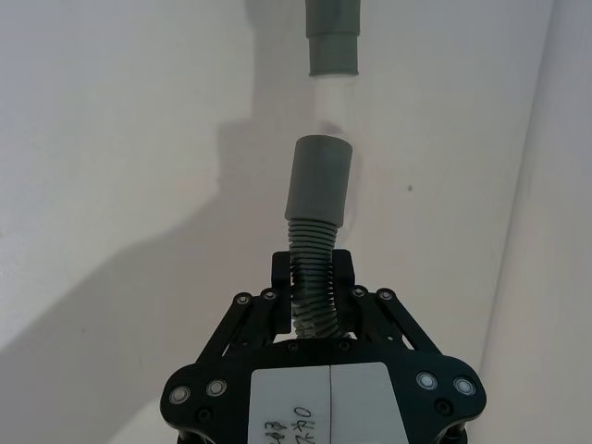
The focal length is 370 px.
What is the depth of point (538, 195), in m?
0.342
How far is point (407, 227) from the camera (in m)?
0.285
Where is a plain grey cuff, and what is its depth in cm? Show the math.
Pixel: (321, 180)
Opposite edges: (313, 219), (326, 136)
Size in pixels = √((326 - 313)² + (219 - 136)²) = 84 px
Real size ≈ 4.0 cm
Distance = focal length · real size / size in pixels = 370 · 4.0 / 84 = 17.6 cm
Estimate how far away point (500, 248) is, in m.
0.333
